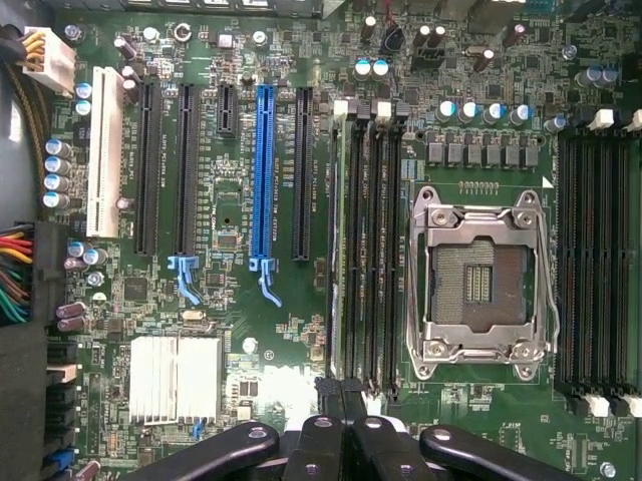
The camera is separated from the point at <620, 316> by 21 centimeters.
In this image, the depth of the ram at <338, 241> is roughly 21 centimeters.
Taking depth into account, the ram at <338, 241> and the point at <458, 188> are 7 centimeters apart.
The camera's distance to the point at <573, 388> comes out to 20 centimeters.
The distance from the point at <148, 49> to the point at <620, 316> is 30 centimeters.
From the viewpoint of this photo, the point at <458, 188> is 21 centimeters away.
